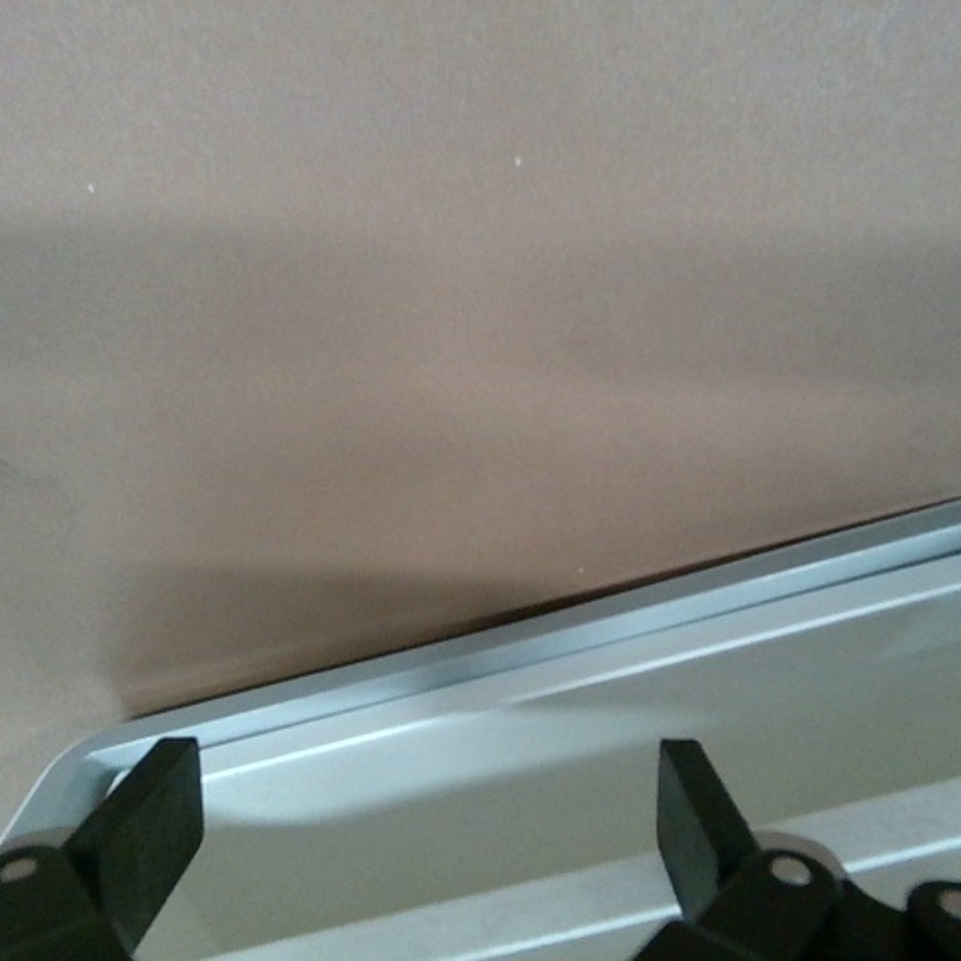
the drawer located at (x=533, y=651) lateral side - right
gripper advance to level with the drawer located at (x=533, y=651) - 4.5 centimetres
